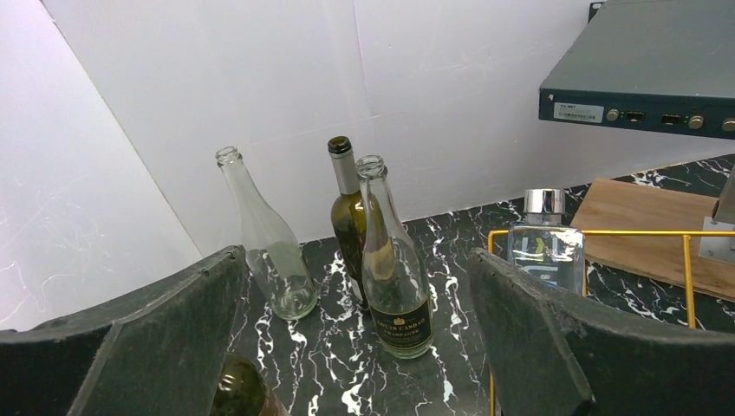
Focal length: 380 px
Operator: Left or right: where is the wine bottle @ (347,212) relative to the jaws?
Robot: Left, that's it.
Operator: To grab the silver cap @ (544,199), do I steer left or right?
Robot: Right, no doubt.
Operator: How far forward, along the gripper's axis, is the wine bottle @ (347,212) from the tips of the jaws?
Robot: That'd be 22.6cm.
